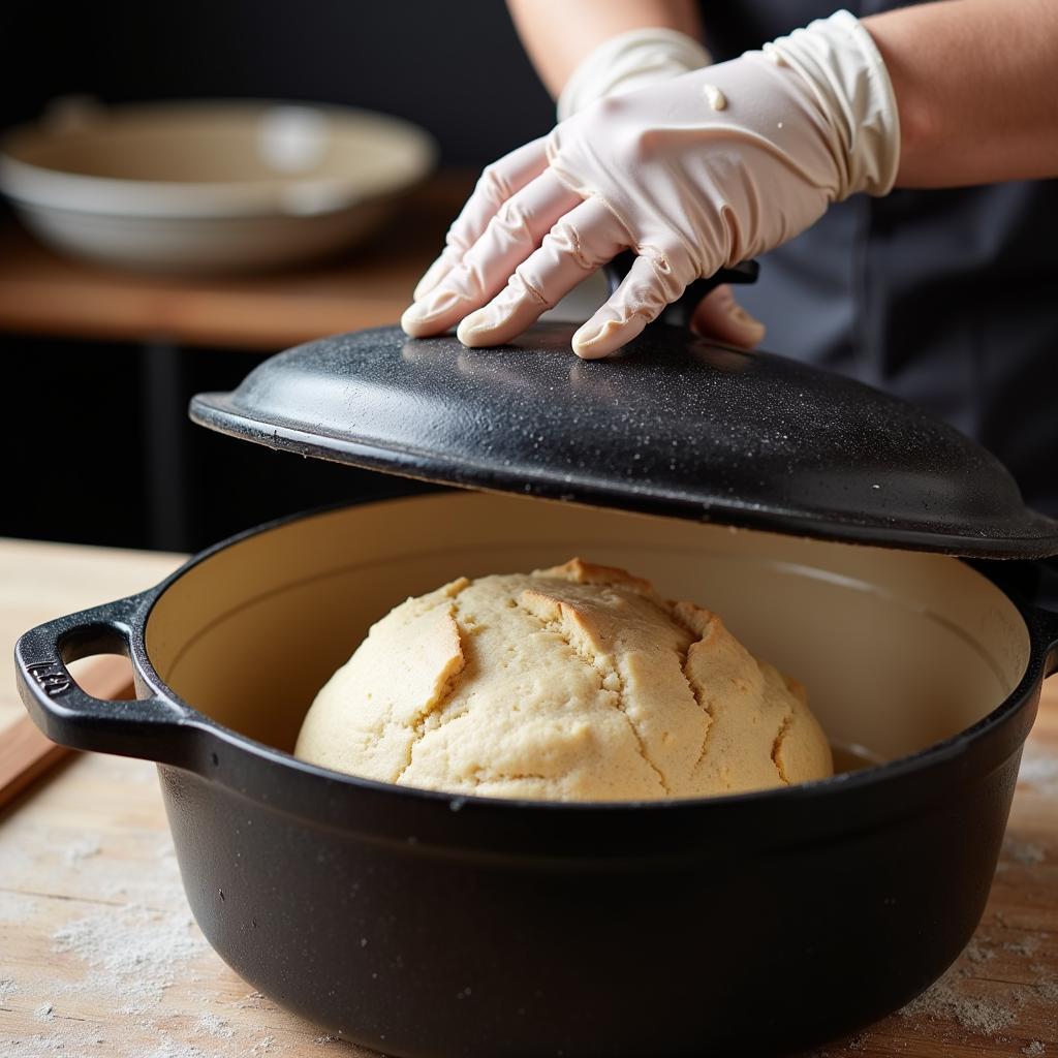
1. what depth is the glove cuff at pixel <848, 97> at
The glove cuff at pixel <848, 97> sits about 70.5 cm away.
